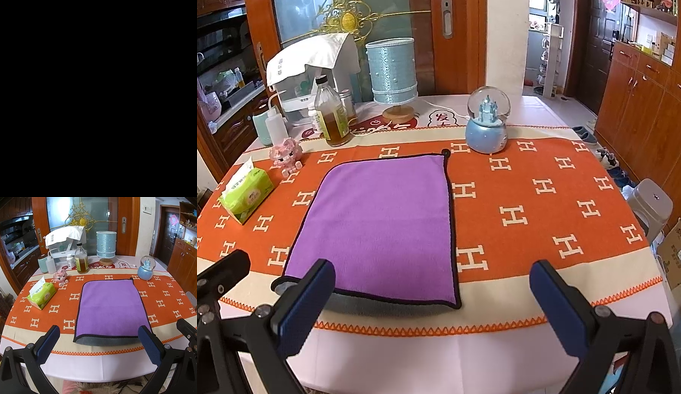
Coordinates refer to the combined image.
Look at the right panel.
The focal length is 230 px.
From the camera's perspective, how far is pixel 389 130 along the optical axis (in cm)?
63.3

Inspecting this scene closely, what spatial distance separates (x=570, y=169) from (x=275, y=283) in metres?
0.641

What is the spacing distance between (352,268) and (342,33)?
2.398 ft

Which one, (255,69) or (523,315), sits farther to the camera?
(255,69)

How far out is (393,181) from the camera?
1.535 feet

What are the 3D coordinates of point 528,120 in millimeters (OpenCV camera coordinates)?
(282, -235, 658)

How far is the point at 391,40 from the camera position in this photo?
1.736 feet

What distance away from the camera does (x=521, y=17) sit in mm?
602

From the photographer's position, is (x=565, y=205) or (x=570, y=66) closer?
(x=565, y=205)

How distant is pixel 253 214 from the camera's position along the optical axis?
1.369 ft

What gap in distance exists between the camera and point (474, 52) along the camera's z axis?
707 mm

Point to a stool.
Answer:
(653, 204)

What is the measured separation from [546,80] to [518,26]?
2440 millimetres

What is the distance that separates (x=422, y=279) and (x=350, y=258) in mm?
123

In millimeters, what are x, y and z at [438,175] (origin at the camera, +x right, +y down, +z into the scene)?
(-1, -44, 473)

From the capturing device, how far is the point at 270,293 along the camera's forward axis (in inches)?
11.56

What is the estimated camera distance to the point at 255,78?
142.3 centimetres

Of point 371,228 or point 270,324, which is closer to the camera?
point 270,324
